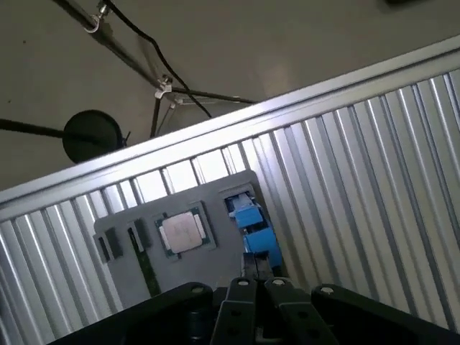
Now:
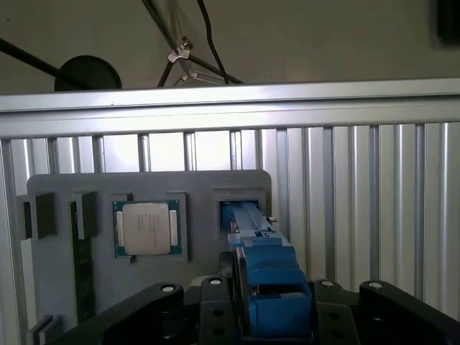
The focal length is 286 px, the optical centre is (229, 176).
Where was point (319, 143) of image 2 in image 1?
[284, 139]
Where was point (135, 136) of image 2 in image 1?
[157, 171]
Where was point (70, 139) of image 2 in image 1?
[115, 186]
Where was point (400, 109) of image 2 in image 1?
[334, 99]
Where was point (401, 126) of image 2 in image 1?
[337, 111]
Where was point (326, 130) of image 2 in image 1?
[286, 129]
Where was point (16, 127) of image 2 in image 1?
[76, 189]
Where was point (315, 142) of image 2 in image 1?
[281, 139]
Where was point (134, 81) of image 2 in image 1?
[129, 121]
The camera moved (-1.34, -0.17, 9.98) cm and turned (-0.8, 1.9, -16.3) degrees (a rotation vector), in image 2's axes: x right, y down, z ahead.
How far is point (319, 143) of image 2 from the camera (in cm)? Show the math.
Same point in image 1: (284, 139)
Lens distortion: small
Without the rotation = (284, 139) rotated by (0.8, -1.9, 16.3) degrees = (283, 151)
Shift in x = 283 − 319 = -36 px
Pixels from centre = 283 − 229 = 54 px
Depth = (focal length × move right − pixels from centre × move ahead) ÷ shift = (286 × (-1.34) − 54 × 9.98) ÷ (-36) = (-383.24 − 538.92) ÷ (-36) = -922.16 ÷ (-36) = 25.6 cm
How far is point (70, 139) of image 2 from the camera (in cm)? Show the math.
Same point in image 1: (115, 186)
Lens distortion: small
Without the rotation = (115, 186) rotated by (0.8, -1.9, 16.3) degrees = (106, 148)
Shift in x = 106 − 70 = 36 px
Pixels from centre = 106 − 229 = -123 px
Depth = (focal length × move right − pixels from centre × move ahead) ÷ shift = (286 × (-1.34) − (-123) × 9.98) ÷ 36 = (-383.24 − (-1227.54)) ÷ 36 = 844.3 ÷ 36 = 23.5 cm
